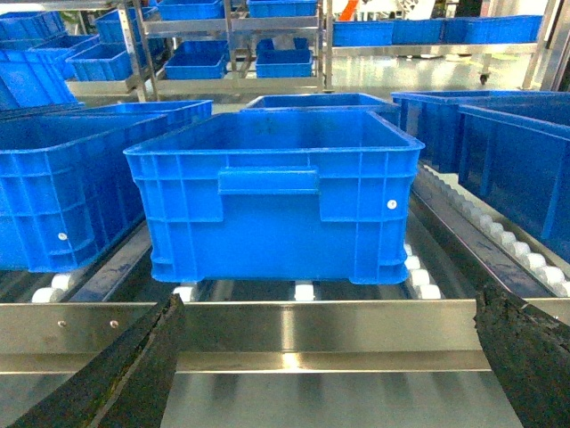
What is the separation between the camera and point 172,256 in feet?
1.370

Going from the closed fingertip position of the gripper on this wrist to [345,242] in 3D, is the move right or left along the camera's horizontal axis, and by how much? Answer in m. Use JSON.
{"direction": "right", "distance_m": 0.053}

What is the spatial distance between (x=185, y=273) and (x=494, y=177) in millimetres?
566

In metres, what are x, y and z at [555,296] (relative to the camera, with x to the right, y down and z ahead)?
(0.284, 0.082, 0.380)

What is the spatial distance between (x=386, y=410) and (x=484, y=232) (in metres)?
0.369

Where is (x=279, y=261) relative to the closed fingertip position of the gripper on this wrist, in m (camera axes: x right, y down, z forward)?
(-0.021, 0.025, 0.316)

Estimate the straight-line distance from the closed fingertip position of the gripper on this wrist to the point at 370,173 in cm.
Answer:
28.4

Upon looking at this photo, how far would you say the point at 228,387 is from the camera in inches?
27.08

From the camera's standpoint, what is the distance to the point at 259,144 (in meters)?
0.784

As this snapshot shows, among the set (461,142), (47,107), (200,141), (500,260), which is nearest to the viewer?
(500,260)

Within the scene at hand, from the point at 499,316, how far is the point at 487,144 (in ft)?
2.204

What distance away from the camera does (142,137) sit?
0.655 meters

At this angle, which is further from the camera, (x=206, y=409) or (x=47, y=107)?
(x=47, y=107)

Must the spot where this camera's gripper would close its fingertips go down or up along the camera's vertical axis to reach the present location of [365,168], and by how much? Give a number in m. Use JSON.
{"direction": "up", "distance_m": 0.075}

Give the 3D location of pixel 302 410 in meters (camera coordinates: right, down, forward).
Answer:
(0.022, 0.335, 0.627)

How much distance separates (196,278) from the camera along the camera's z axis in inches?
16.78

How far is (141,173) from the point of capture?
1.259 ft

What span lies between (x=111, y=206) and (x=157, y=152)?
0.220 metres

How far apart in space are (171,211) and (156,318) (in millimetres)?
329

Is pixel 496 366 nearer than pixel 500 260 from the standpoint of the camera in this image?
Yes

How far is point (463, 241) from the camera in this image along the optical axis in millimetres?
486

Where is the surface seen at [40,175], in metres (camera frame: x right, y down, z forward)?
(-0.287, -0.052, 0.412)

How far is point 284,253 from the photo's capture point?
0.412 m

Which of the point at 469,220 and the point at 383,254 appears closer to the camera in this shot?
the point at 383,254

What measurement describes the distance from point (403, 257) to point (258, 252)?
0.167 m

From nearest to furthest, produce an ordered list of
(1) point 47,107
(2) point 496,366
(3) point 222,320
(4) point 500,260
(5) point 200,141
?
1. (2) point 496,366
2. (3) point 222,320
3. (4) point 500,260
4. (5) point 200,141
5. (1) point 47,107

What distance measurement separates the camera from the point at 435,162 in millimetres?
870
